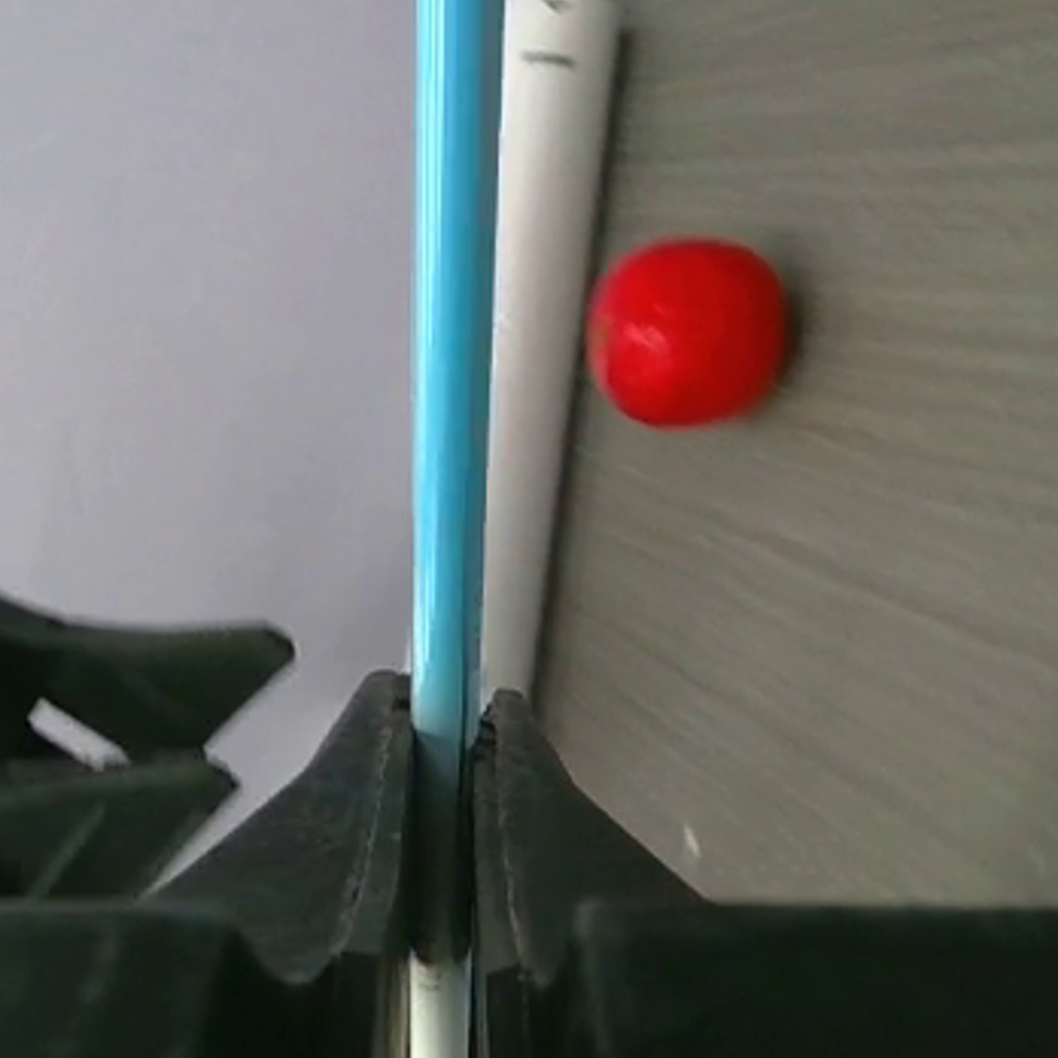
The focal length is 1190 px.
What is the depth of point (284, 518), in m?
0.801
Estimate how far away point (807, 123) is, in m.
0.481
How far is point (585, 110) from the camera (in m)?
0.601
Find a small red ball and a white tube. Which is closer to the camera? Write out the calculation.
Small red ball: at (688, 314), depth: about 44.3 cm
White tube: at (560, 31), depth: about 59.2 cm
Depths: 44.3 < 59.2
Closer: small red ball
